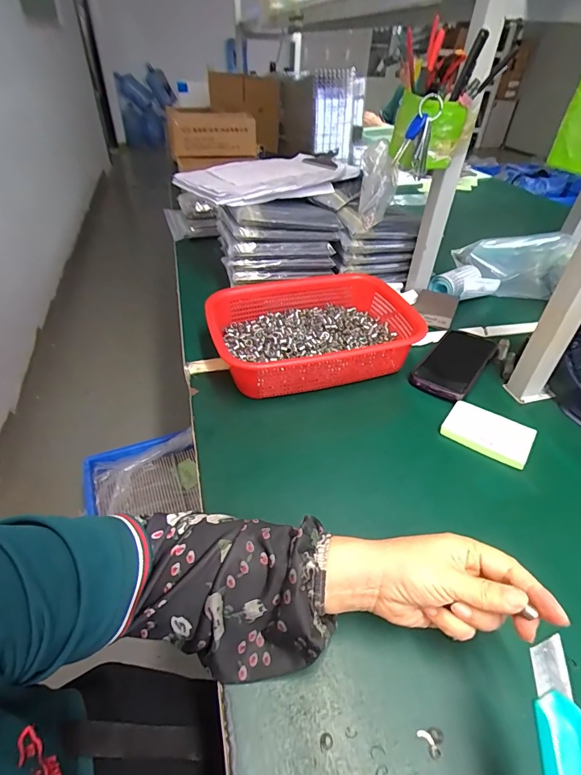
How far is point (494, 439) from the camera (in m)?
0.47
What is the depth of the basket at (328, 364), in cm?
57.8
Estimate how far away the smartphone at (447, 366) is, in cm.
58.2
